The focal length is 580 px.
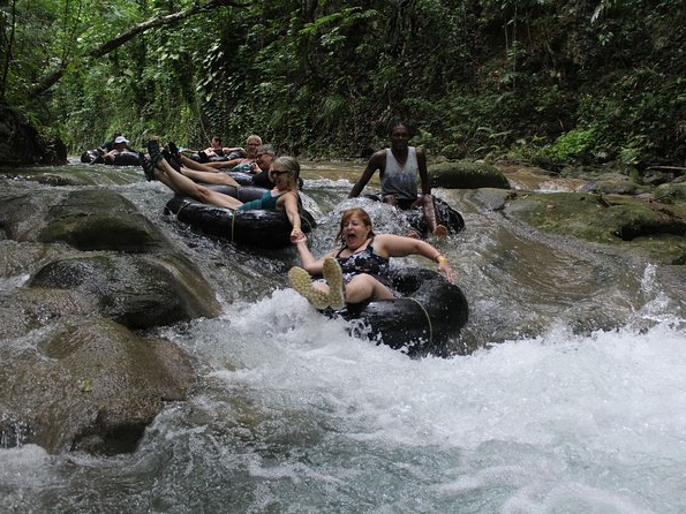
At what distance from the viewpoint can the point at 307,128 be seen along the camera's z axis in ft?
55.6

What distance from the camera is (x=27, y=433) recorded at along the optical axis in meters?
2.72

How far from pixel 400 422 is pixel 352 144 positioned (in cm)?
1300

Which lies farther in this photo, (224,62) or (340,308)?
(224,62)

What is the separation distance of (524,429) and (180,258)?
3.26 metres

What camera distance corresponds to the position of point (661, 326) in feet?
15.3

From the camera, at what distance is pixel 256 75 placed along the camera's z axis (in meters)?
19.5

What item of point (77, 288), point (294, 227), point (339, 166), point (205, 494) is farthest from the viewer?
point (339, 166)

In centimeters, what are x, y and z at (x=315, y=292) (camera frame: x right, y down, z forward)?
(-20, 25, 412)

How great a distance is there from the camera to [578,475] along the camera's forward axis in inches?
104

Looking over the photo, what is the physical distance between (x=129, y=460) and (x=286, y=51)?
53.8 ft

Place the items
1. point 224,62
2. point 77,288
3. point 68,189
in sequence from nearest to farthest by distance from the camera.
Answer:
point 77,288
point 68,189
point 224,62

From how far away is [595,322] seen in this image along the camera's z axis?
474cm

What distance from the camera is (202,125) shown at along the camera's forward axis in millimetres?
21231

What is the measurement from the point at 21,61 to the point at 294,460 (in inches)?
331

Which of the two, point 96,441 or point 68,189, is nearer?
point 96,441

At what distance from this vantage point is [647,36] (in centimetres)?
1190

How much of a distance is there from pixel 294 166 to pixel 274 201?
0.41 m

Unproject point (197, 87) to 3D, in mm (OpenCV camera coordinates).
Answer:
(-5197, -6089, 20921)

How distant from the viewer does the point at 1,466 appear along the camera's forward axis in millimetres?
2482

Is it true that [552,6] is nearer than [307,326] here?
No

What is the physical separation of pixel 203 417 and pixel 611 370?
265cm

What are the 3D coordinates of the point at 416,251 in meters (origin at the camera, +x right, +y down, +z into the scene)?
(0.62, -0.04, 4.85)
